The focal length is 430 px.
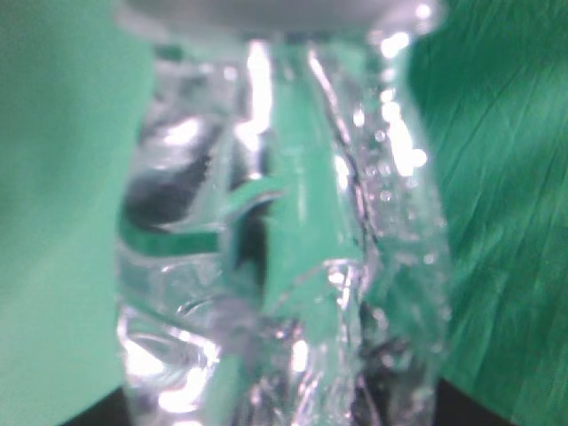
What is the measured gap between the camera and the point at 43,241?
7.08 inches

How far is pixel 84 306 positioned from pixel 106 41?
12.0 centimetres

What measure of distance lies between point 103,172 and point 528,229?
330 millimetres

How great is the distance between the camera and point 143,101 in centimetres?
21.0

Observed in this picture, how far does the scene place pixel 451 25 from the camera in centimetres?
42.0

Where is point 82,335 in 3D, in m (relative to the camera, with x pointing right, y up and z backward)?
(-0.096, -0.066, -0.209)

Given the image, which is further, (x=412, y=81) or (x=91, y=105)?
(x=412, y=81)

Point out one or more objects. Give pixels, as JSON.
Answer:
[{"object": "bottle", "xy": [284, 248]}]

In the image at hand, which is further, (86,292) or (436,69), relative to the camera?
(436,69)

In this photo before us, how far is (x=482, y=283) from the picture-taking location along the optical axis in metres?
0.365

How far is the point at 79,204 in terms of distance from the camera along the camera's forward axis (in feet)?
0.626

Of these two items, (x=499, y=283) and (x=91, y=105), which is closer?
(x=91, y=105)

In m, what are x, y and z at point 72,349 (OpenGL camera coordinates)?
(-0.099, -0.071, -0.205)

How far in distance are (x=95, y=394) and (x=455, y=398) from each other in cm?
20.8

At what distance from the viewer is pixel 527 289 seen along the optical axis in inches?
13.96

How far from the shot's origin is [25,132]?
163 millimetres

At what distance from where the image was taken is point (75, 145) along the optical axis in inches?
7.19

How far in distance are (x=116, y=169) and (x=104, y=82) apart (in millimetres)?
40
